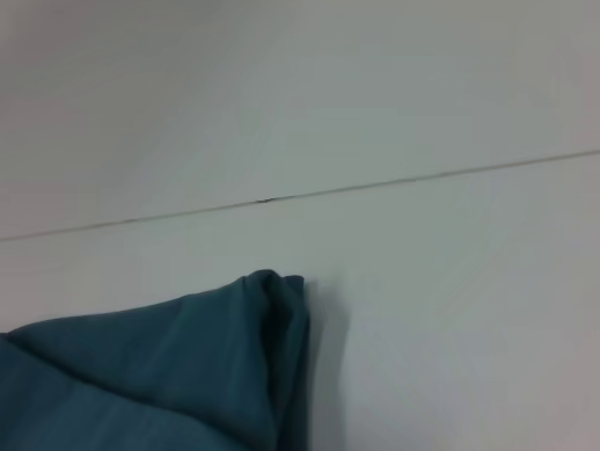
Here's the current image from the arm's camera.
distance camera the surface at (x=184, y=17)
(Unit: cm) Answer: Looks like 71.1 cm.
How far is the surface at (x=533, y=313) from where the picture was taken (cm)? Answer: The surface at (x=533, y=313) sits about 31.1 cm away.
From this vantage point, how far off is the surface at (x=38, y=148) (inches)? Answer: Maybe 25.2 in.
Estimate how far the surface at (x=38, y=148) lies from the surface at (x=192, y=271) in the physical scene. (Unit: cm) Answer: It comes to 28.9 cm.
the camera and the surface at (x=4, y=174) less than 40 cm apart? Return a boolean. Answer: false
